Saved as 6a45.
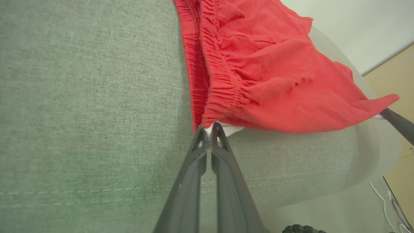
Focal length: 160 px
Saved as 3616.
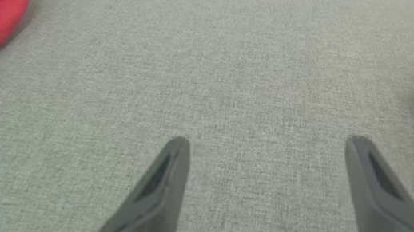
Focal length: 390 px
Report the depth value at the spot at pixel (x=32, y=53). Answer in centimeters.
26.5 centimeters
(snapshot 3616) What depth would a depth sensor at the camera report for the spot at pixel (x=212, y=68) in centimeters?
25.3 centimeters
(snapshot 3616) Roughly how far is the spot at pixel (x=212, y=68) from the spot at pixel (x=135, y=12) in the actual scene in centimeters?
9.6 centimeters
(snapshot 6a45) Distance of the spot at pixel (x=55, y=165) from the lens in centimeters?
8.1 centimeters
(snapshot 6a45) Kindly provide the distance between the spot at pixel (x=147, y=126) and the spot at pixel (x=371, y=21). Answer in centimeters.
110.6 centimeters
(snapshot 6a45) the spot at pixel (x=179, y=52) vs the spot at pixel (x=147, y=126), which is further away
the spot at pixel (x=179, y=52)
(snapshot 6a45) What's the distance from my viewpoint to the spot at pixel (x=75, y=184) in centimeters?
8.5 centimeters
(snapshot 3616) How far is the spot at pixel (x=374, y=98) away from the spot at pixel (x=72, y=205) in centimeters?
17.8 centimeters
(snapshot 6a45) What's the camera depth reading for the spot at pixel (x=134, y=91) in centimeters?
11.0 centimeters
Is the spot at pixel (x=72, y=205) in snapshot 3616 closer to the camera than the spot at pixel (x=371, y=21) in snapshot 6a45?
yes
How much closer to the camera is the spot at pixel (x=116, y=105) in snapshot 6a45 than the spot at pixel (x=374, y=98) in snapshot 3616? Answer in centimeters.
12.9 centimeters
